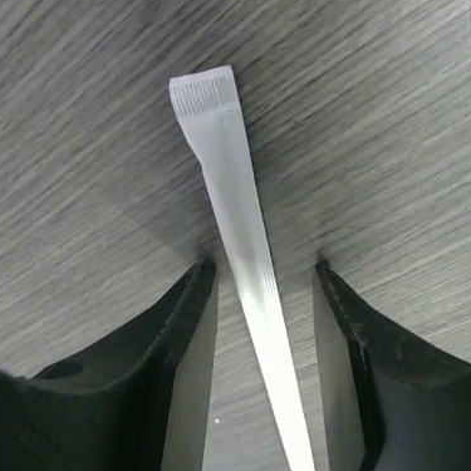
Left of the end effector or right of it, where's the white strip seen at (205, 99)?

left

